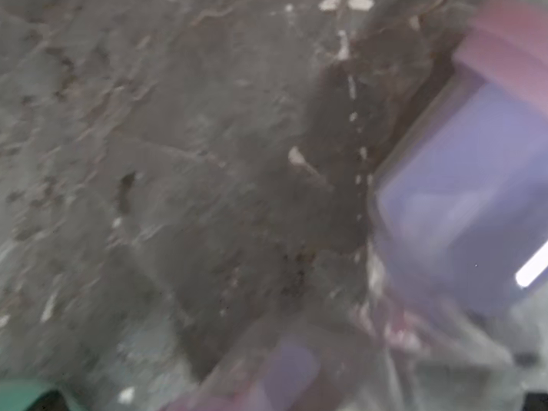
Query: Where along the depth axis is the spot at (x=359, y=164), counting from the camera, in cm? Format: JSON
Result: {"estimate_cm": 10.6}
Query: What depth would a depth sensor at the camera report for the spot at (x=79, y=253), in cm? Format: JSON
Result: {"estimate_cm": 12.1}
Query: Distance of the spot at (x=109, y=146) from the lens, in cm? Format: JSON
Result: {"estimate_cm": 11.3}
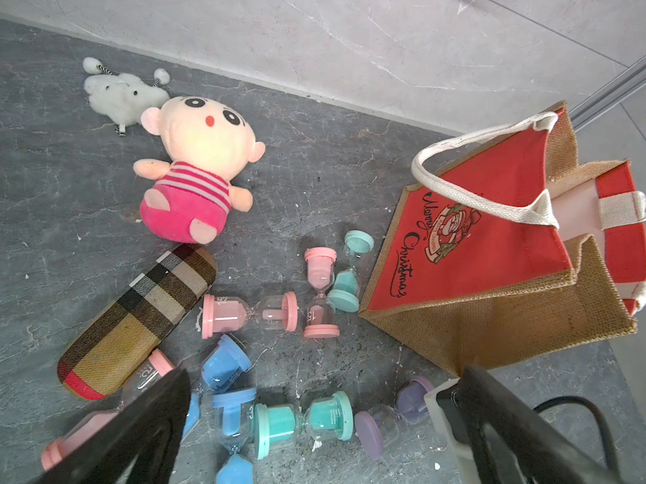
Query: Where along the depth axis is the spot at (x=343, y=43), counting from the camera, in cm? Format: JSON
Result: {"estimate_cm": 47.0}
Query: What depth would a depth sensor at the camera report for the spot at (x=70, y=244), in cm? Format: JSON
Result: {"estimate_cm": 31.4}
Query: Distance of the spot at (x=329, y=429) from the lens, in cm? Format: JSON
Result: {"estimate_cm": 31.6}
